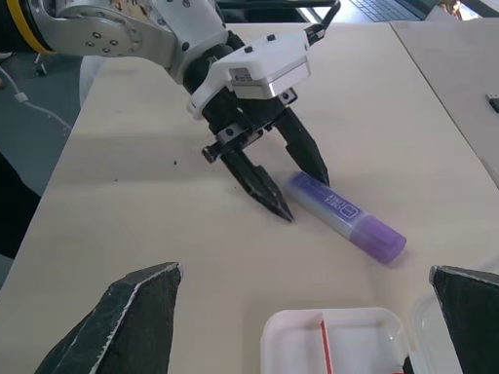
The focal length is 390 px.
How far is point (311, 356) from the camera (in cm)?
23.3
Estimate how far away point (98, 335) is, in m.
0.063
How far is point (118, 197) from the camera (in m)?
0.315
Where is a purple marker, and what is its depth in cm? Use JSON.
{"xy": [364, 229], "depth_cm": 28.6}
